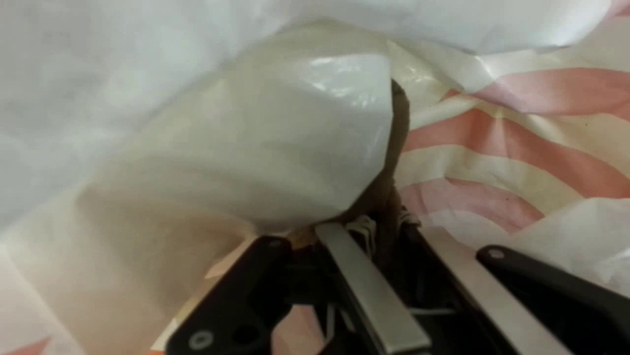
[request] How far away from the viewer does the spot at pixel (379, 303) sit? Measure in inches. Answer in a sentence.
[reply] The depth is 3.4 inches.
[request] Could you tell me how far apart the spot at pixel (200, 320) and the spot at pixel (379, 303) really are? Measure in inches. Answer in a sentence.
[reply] I'd say 1.7 inches.
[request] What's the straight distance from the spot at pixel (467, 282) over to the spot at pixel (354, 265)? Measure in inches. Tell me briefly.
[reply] roughly 1.2 inches
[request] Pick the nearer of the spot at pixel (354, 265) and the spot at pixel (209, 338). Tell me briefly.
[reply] The spot at pixel (209, 338).
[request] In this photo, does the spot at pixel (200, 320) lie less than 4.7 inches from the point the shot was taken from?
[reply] yes
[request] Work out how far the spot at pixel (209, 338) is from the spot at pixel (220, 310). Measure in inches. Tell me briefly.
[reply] Estimated: 0.4 inches.
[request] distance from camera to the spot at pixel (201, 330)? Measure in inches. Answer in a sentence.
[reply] The depth is 3.2 inches.
